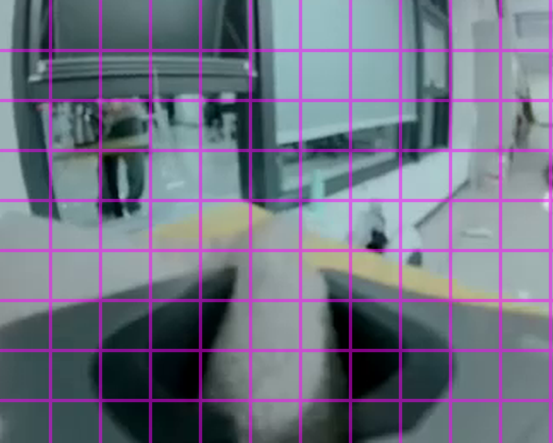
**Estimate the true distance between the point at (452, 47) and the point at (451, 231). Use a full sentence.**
The point at (452, 47) and the point at (451, 231) are 1.97 m apart.

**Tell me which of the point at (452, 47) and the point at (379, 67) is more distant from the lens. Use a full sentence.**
Depth comparison of the point at (452, 47) and the point at (379, 67): the farther is the point at (452, 47).

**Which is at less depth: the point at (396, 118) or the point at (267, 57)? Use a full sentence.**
In the depth comparison of the point at (396, 118) and the point at (267, 57), the closer one is the point at (267, 57).

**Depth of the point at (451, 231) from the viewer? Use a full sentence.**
The point at (451, 231) has a depth from the camera of 1.63 m.

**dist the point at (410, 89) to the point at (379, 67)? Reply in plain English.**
Straight-line distance, the point at (410, 89) to the point at (379, 67): 0.49 m.

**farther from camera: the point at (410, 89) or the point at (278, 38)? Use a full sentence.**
Of the two, the point at (410, 89) and the point at (278, 38), the farther is the point at (410, 89).

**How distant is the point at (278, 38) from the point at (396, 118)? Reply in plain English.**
Straight-line distance, the point at (396, 118) to the point at (278, 38): 1.19 m.

